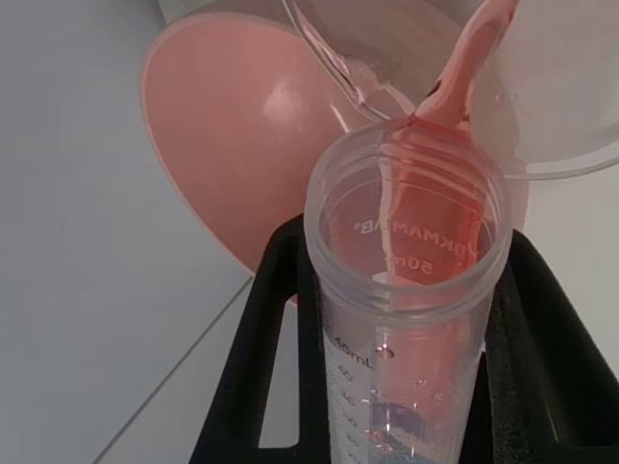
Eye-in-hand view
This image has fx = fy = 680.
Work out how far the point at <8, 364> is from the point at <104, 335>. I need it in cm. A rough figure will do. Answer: 6 cm.
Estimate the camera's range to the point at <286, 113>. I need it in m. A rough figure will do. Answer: 0.29 m.
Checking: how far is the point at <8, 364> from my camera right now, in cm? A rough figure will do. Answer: 33 cm.
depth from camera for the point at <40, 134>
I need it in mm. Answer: 306 mm.
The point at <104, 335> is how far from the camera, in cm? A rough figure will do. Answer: 37 cm.
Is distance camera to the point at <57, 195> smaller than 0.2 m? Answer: No.
